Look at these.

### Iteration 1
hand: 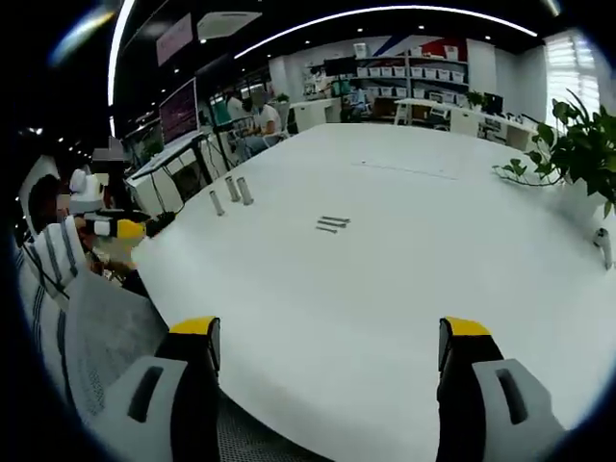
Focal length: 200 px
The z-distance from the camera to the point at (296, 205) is 16.3 inches.
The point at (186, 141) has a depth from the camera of 23.5 inches.
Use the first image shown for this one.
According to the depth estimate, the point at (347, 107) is 132.4 inches from the camera.

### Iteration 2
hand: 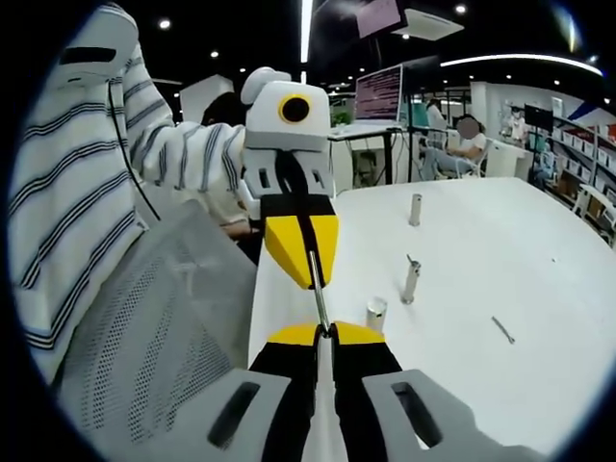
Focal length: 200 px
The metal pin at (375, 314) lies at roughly 6.4 inches from the camera.

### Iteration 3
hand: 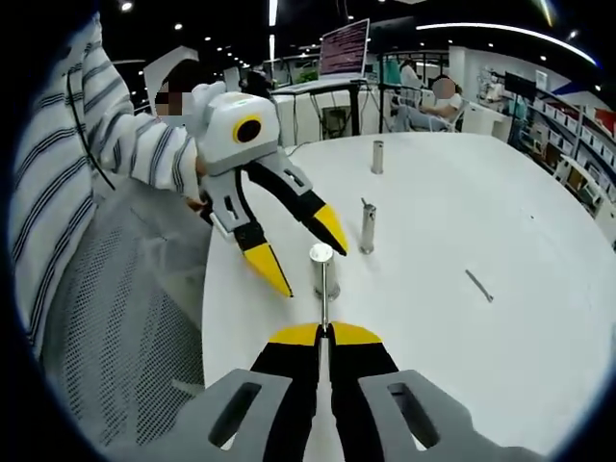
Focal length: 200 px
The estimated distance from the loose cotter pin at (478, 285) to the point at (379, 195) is 8.1 inches.
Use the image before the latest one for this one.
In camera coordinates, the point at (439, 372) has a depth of 5.7 inches.
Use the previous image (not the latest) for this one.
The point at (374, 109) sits 26.9 inches from the camera.
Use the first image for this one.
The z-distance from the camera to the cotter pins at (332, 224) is 13.6 inches.
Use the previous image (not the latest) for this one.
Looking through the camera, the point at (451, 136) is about 114.8 inches away.
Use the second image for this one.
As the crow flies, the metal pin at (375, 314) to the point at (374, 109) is 31.0 inches.
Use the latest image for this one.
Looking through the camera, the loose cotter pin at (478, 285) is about 7.0 inches away.
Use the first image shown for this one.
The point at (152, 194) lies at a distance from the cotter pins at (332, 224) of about 79.8 inches.
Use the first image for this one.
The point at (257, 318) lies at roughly 9.0 inches from the camera.
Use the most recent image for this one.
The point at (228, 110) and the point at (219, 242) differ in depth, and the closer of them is the point at (228, 110).
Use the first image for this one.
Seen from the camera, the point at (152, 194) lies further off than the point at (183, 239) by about 42.4 inches.
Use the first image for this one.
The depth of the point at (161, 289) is 11.1 inches.
